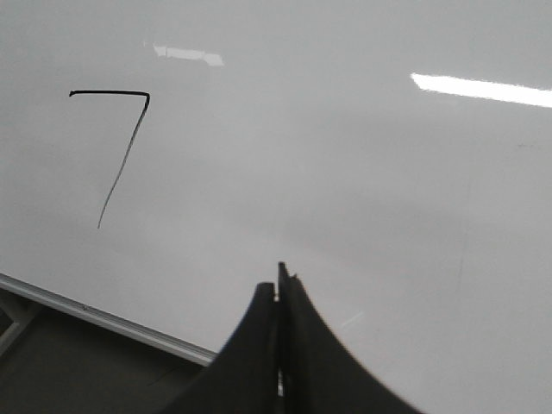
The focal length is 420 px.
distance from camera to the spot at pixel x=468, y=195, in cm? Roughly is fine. Estimated at 32 cm.
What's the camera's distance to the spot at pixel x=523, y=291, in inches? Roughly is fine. Approximately 12 in.
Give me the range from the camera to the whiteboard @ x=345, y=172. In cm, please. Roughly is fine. The depth is 35 cm.
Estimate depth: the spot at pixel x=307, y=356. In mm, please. Roughly 77 mm from the viewpoint.
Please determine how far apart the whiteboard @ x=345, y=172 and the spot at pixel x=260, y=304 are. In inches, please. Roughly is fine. Around 10 in.
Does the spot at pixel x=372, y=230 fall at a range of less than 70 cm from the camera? Yes
